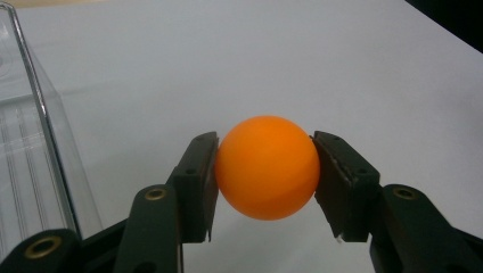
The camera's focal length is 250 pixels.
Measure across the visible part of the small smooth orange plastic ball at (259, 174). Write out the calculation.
Physical size ~ 3.6 cm
Opposite edges: (230, 204), (303, 132)
Size in pixels = sqrt((303 - 230)**2 + (204 - 132)**2) = 103 px
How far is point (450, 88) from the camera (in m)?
0.335
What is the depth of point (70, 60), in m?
0.222
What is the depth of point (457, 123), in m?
0.296
